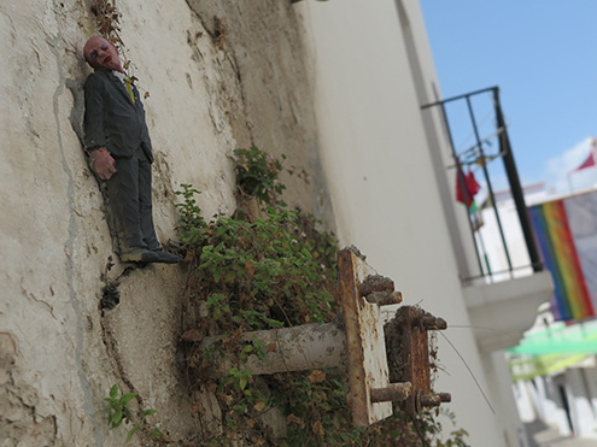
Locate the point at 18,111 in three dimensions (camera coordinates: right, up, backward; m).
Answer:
(-0.60, 0.24, -1.42)

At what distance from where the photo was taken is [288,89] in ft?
10.8

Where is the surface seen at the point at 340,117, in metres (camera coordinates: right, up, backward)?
(0.27, 0.67, -4.16)

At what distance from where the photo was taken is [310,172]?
10.9 feet

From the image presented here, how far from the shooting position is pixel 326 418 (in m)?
2.10

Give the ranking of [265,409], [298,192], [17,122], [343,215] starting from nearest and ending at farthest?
[17,122] < [265,409] < [298,192] < [343,215]

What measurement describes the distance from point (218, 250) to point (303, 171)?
4.04 ft

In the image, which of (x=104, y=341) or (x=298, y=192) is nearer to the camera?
(x=104, y=341)

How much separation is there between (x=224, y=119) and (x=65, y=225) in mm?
1096

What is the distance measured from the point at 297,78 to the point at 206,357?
205 centimetres

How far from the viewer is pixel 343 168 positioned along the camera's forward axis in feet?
13.0

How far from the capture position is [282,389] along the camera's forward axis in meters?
2.07

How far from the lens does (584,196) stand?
930 cm

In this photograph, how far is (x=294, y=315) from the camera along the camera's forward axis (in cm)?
205

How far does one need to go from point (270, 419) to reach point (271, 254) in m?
0.54

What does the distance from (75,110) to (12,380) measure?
0.66 m

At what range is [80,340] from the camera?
1459 millimetres

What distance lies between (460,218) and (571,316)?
79.4 inches

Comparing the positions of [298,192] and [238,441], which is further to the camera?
[298,192]

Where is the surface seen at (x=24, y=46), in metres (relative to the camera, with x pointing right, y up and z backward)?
(-0.61, 0.40, -1.49)

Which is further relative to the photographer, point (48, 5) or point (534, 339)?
point (534, 339)

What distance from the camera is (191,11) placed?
241 centimetres

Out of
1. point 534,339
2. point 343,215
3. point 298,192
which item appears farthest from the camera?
point 534,339
